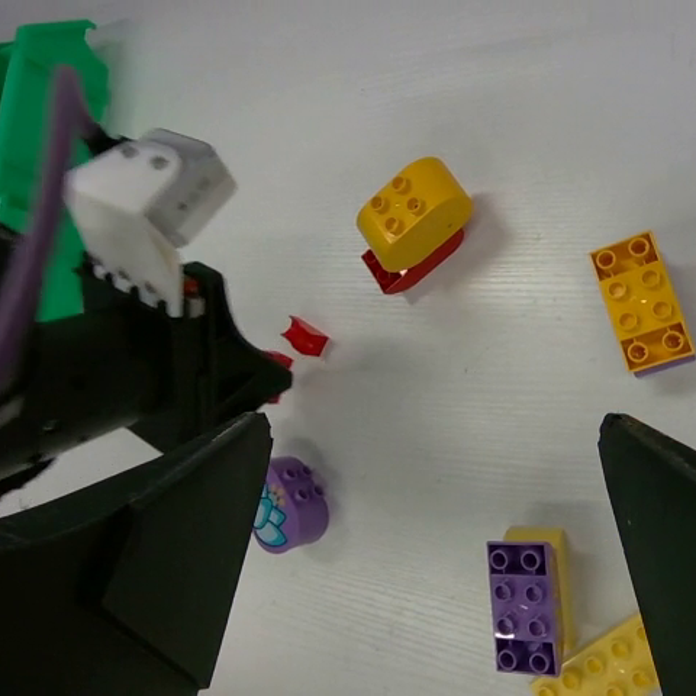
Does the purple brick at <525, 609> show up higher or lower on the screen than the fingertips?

Lower

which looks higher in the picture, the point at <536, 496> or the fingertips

The fingertips

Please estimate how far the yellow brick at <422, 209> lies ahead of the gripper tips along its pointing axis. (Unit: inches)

Roughly 6.7in

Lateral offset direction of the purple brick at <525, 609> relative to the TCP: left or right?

Right

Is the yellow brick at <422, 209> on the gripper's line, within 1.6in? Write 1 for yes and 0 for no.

0

